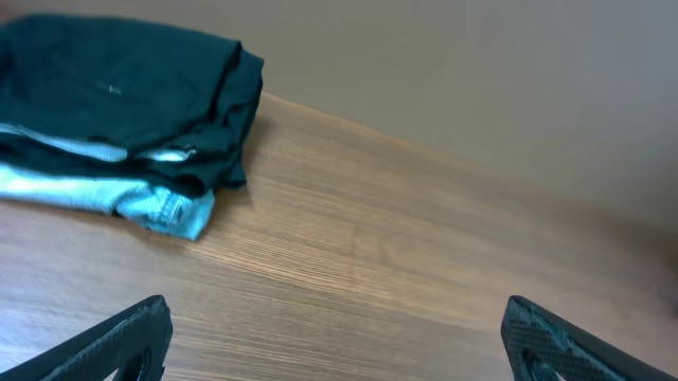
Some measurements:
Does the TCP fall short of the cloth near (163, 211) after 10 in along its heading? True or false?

false

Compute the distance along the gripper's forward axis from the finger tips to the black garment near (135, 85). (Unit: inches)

11.9 in

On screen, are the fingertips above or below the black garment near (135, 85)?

below

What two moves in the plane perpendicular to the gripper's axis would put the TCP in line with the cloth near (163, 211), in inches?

left by 5.5 in; down by 2.4 in

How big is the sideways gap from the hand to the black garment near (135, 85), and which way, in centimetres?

left by 21.6 cm

